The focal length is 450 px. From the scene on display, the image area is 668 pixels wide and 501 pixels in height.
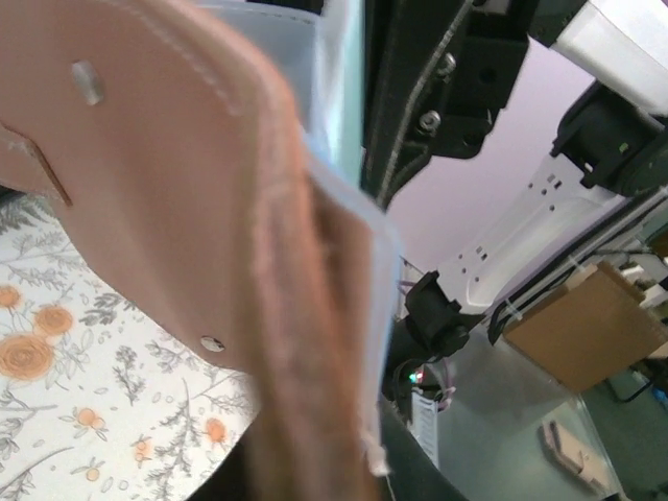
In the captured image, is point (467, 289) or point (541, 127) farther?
point (541, 127)

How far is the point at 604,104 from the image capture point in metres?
0.42

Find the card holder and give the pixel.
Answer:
(169, 188)

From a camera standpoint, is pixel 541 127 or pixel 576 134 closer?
pixel 576 134

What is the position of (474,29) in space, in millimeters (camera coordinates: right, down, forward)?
(50, -79, 162)

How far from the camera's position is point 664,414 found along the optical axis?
4079mm

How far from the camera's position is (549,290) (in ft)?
2.91

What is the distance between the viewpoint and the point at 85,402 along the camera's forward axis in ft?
1.10

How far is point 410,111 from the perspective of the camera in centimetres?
12.1

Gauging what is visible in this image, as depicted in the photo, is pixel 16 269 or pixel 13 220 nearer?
pixel 16 269

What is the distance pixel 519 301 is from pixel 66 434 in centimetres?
80.4

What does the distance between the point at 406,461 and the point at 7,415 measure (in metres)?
0.34

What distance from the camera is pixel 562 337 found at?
92.8cm

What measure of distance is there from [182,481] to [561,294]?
784 mm

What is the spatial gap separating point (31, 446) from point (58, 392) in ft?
0.14

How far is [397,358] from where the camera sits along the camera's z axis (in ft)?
1.94

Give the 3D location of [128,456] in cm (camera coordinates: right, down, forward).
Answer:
(-15.3, 15.4, 33.0)

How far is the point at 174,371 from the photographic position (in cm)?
40.6
